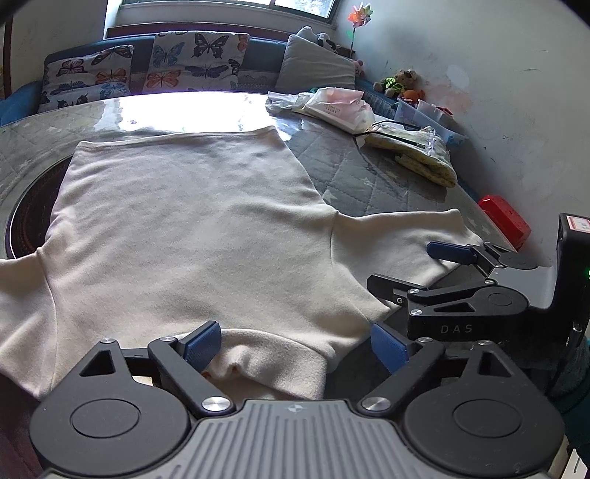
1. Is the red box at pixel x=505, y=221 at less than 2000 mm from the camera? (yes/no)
Yes.
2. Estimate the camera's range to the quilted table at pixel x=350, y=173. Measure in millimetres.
Its depth is about 364 mm.
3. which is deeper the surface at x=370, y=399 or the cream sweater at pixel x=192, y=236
The cream sweater at pixel x=192, y=236, by depth.
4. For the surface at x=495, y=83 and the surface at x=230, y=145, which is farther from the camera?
The surface at x=495, y=83 is further.
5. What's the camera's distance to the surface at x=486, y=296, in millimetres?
That's 154 mm.
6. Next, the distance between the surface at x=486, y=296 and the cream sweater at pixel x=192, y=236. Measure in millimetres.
They're about 229 mm apart.
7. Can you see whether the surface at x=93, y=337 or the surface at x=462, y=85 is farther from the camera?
The surface at x=462, y=85 is more distant.
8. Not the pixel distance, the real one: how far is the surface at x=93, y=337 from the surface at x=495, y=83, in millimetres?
Estimated: 1947 mm.
